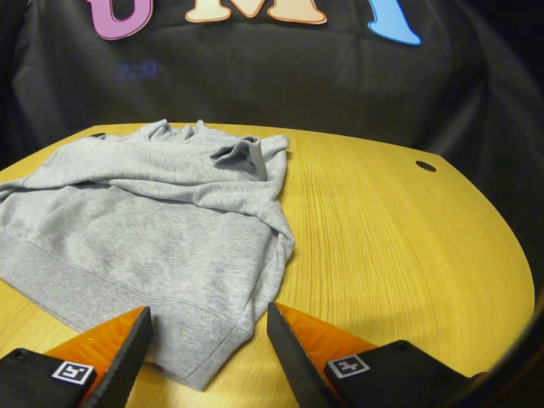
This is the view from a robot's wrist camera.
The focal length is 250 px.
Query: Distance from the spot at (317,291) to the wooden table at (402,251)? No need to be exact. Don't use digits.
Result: Fourteen centimetres
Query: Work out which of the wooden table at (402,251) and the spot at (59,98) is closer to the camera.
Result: The wooden table at (402,251)
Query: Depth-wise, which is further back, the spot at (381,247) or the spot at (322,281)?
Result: The spot at (381,247)
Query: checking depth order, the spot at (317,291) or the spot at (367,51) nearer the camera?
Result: The spot at (317,291)
